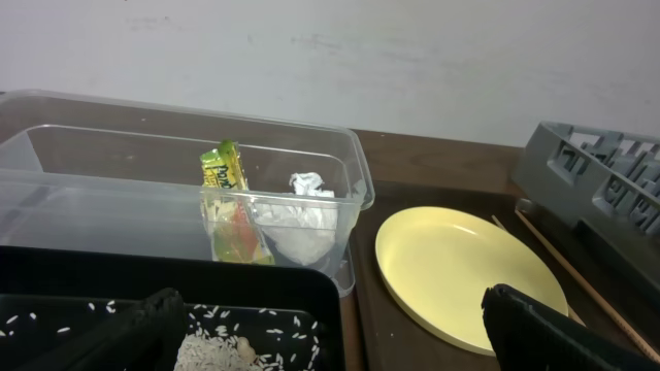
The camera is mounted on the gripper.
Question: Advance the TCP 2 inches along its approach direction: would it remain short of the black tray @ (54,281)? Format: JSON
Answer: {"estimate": true}

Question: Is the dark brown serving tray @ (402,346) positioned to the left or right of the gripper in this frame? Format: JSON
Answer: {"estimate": "right"}

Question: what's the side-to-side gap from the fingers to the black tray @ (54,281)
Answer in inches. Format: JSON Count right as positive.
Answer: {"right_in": -8.1}

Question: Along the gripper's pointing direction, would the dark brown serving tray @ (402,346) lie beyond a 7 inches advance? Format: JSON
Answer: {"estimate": false}

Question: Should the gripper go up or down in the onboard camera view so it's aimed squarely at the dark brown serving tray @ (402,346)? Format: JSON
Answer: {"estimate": "down"}

